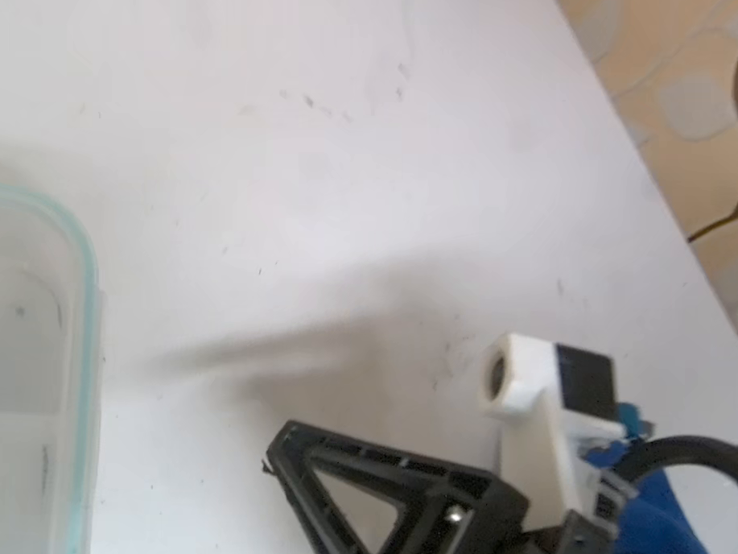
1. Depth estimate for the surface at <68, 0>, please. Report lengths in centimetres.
I'd estimate 31.5 cm.
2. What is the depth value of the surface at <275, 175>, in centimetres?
35.1 cm or so.
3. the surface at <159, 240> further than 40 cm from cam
nope
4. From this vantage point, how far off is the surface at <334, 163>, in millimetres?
Somewhere near 380 mm.
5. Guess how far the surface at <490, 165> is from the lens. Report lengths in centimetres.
About 46.0 cm from the camera.
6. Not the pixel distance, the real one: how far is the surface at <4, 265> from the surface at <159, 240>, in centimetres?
My estimate is 8.5 cm.
